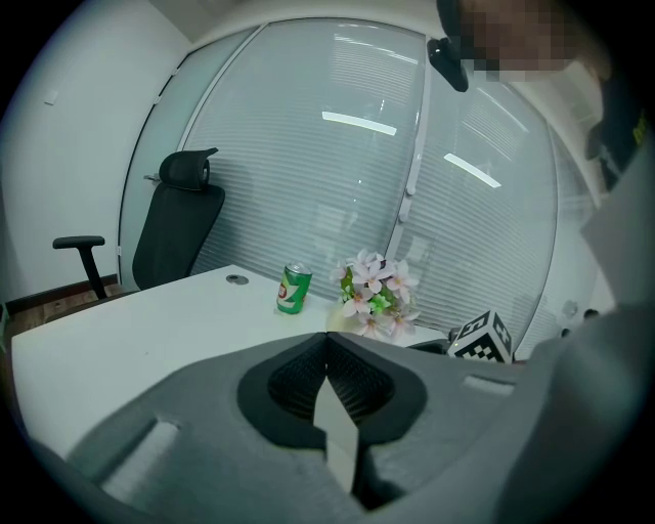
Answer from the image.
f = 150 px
Tell me the distance from the viewpoint to the surface at (286, 254). Give it in centimeters.
~56.4 centimetres.
how far is the surface at (312, 185) from the surface at (350, 124) in real life
Give it in centimeters.
~28.6 centimetres.
Which one is deeper in the image, the surface at (233, 319) or the surface at (350, 124)?
The surface at (350, 124).
Which of the surface at (367, 205) or the surface at (242, 306) is the shorter distance from the camera?
The surface at (242, 306).
I'd like the distance from the camera to the surface at (312, 185). Give it in centimeters.
~51.9 centimetres.
What's the depth of the surface at (235, 127) in this frame in centimeters?
~50.2 centimetres.
